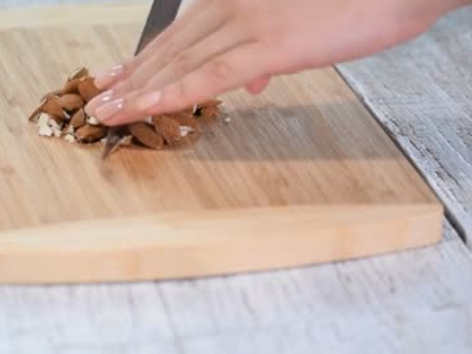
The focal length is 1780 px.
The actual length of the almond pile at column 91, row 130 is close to 85 millimeters.
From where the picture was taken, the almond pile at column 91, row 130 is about 827 millimeters away.
